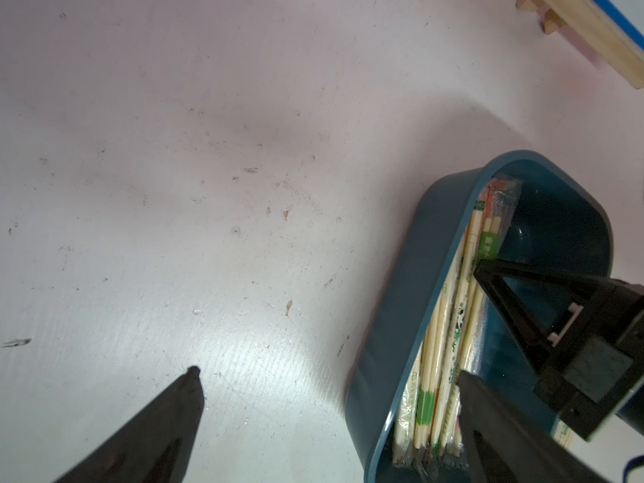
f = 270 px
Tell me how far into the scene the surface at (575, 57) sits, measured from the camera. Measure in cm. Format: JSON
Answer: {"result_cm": 25.6}
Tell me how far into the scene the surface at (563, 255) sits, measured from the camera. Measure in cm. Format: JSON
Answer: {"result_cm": 23.8}
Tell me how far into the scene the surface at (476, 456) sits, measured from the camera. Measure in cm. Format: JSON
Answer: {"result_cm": 8.4}
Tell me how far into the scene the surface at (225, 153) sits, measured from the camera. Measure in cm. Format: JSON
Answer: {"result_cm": 16.8}
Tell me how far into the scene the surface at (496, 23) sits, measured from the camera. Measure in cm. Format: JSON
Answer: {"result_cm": 22.0}
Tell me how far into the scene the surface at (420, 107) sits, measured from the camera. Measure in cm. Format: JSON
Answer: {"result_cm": 20.7}
